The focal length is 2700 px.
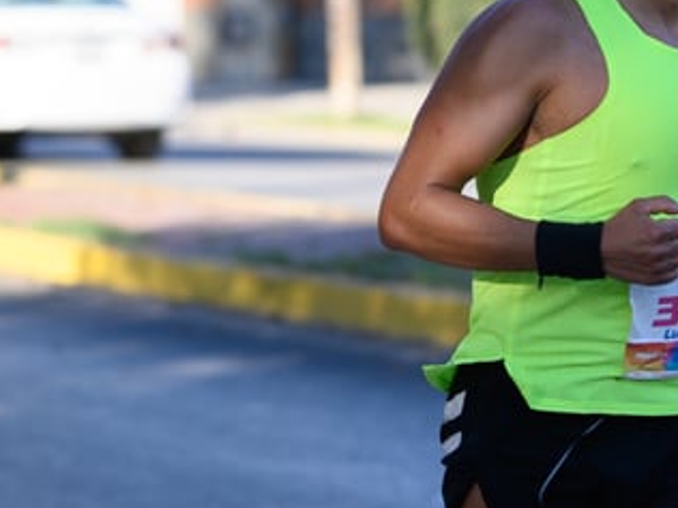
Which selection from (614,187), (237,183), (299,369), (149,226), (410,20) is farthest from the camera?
(410,20)

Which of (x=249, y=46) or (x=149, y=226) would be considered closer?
(x=149, y=226)

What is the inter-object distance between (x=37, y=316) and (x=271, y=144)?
42.7 ft

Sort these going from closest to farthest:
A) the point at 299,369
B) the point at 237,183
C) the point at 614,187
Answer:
the point at 614,187 < the point at 299,369 < the point at 237,183

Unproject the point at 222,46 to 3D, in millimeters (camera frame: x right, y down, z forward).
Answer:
(-1702, -3028, 39309)

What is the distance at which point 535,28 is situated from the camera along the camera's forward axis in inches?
165

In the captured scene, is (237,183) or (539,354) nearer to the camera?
(539,354)

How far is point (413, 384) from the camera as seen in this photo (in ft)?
34.8

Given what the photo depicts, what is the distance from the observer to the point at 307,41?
38.8 metres

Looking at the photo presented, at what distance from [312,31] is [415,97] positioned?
691 cm

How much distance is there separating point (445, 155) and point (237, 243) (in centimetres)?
998

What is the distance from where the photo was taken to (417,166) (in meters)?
4.25

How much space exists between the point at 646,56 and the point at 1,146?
18.0m

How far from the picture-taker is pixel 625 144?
13.6 ft

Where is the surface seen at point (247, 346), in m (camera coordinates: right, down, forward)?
(-0.40, 0.40, 11.78)

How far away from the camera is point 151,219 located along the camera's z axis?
15617 mm

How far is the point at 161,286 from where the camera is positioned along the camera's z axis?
1339cm

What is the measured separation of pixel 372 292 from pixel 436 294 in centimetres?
36

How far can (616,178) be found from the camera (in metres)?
4.18

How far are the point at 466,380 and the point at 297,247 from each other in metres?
9.54

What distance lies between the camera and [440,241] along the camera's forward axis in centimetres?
419

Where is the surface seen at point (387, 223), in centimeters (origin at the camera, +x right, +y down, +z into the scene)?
(8, -5, 430)

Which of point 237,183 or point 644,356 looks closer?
point 644,356
